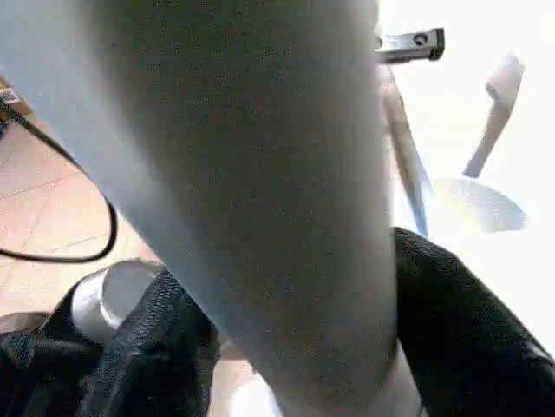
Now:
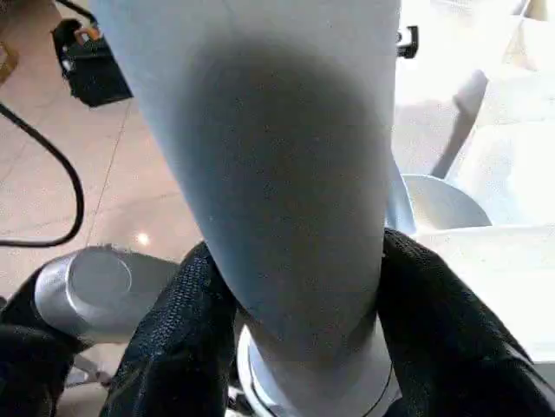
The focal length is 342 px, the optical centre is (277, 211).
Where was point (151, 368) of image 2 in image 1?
on the gripper
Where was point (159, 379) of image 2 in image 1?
on the gripper
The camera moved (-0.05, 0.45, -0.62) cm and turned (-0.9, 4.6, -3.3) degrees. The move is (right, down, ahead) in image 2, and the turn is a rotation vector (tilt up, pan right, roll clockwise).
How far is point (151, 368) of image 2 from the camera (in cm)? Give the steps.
Same point in image 1: it moves with the camera, so can't triangulate
Depth ≈ 6.2 cm
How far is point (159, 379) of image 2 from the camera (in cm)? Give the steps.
Same point in image 1: it moves with the camera, so can't triangulate
Depth ≈ 6.1 cm
